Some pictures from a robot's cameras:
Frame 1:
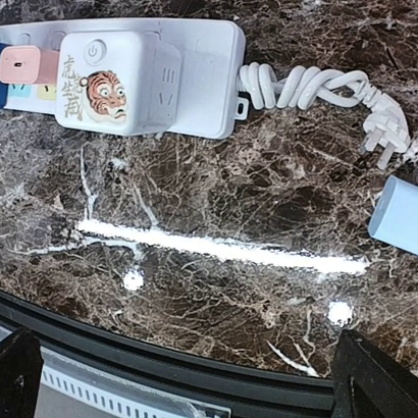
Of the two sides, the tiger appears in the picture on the left.
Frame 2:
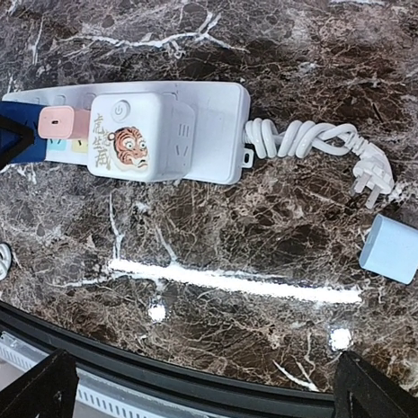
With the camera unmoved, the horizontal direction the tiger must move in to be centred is right.
